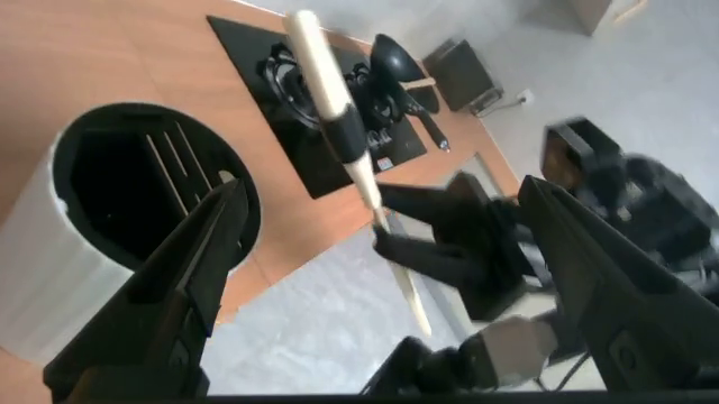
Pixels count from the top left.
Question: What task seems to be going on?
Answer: A robot seems to be handling a kitchen utensil near a container on the counter.

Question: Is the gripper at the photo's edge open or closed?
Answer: Open

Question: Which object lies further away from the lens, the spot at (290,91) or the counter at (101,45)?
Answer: The spot at (290,91)

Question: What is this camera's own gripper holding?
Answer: Nothing

